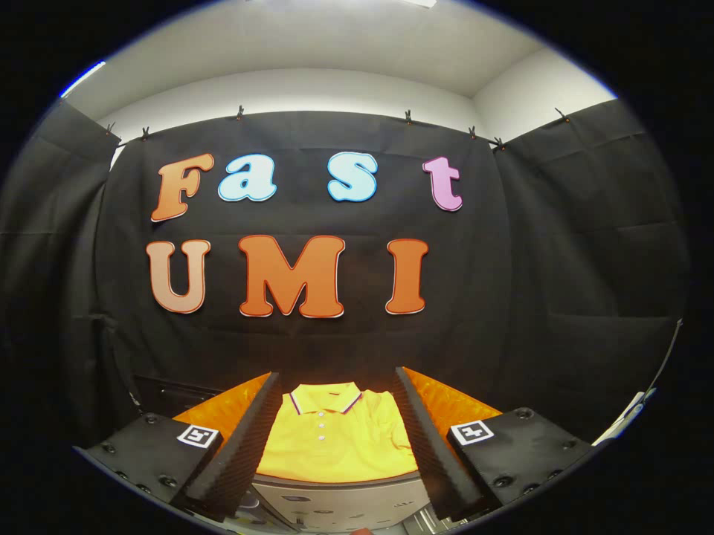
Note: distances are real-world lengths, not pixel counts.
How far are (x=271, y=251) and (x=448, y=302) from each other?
718 millimetres

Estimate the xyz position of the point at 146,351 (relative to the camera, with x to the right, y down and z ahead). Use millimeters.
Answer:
(-944, 437, 689)

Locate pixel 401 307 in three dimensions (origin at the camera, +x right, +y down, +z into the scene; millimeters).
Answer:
(169, 169, 875)

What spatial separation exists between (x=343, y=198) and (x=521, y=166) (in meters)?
0.943

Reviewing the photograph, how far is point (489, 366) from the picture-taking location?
927 millimetres

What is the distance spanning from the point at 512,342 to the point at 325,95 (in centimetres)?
167.2

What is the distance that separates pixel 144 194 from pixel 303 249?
82.9cm

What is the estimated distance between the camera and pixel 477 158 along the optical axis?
984 millimetres

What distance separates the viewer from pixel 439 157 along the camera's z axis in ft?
3.067

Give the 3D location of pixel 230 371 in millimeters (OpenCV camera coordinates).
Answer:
(-494, 474, 765)

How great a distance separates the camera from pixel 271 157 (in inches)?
31.79

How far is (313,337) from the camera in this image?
2.708 feet

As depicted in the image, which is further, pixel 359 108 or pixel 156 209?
pixel 359 108

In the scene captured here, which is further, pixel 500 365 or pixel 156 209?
pixel 500 365

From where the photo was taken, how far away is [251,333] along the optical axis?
31.09 inches

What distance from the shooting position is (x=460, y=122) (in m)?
1.038

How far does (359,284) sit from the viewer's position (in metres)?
0.852

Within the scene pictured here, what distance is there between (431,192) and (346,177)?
1.164 ft

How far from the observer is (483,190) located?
968 millimetres

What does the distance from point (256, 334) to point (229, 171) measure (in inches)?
28.92
